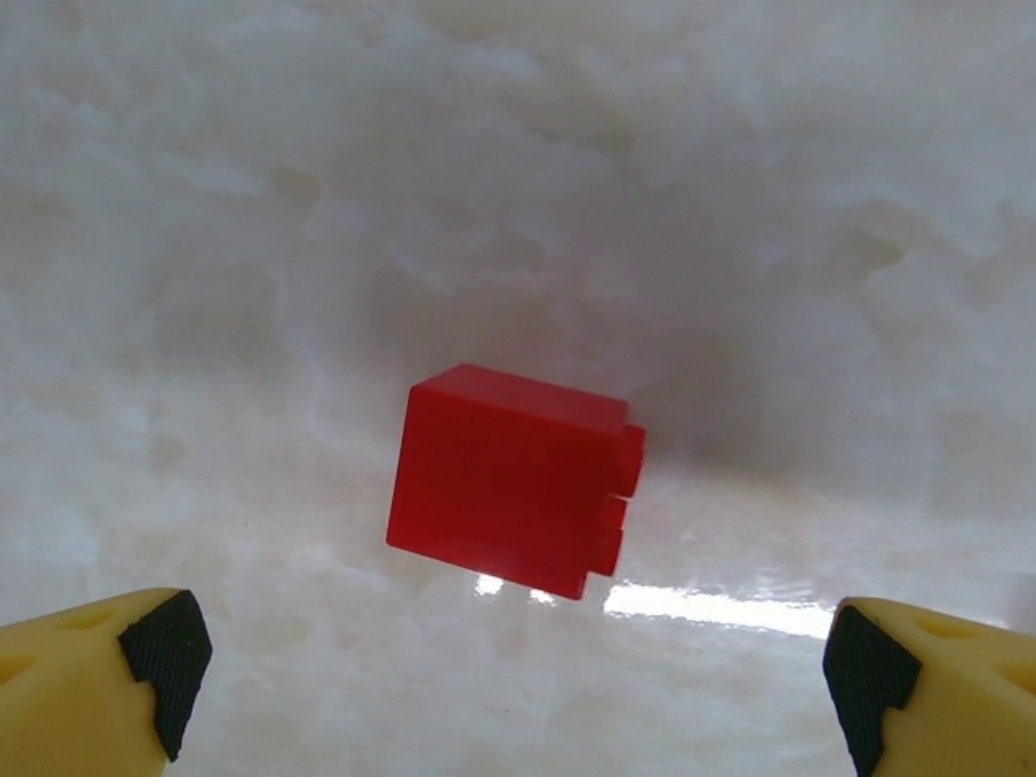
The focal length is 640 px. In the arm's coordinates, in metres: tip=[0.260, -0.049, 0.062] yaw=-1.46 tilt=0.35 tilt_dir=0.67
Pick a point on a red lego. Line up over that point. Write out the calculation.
Red lego: at (515, 481)
Going straight down, the gripper lands at: (535, 564)
Offset right in the picture ≈ -0.003 m
Offset up in the picture ≈ 0.015 m
Picture right, in the arm's axes = (cos(yaw), sin(yaw)) = (cos(-1.46), sin(-1.46)) = (0.111, -0.994)
Picture up, in the arm's axes = (-sin(yaw), cos(yaw)) = (0.994, 0.111)
Move = offset right · picture right + offset up · picture up = -0.003 · (0.111, -0.994) + 0.015 · (0.994, 0.111) = (0.015, 0.005) m
Target = tip + move = (0.260, -0.049) + (0.015, 0.005) = (0.275, -0.044) m
Length of the move = √(0.015² + 0.005²) = 0.016 m
Already lined up (within 0.02 m)? 0.016 < 0.02, so yes
